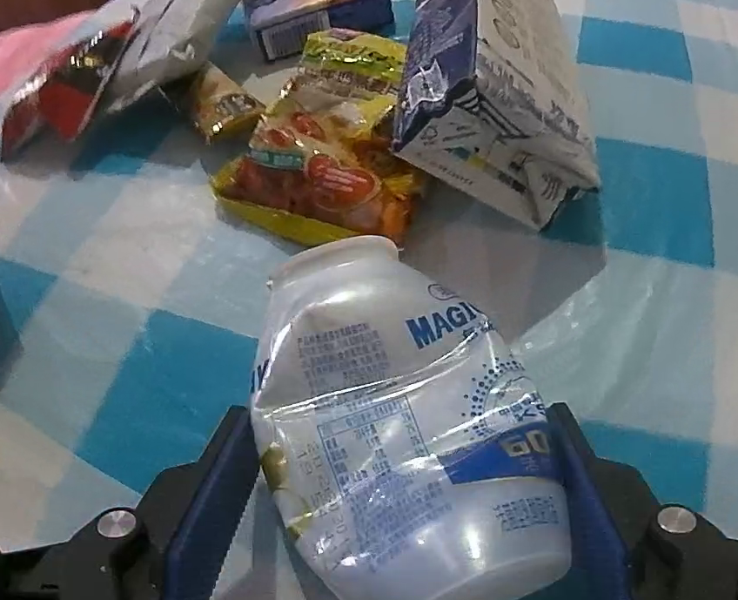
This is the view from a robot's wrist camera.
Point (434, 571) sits 8 cm from the camera.
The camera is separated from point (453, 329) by 12 cm.
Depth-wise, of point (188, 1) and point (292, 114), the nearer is point (292, 114).
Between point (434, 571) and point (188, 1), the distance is 27 cm.
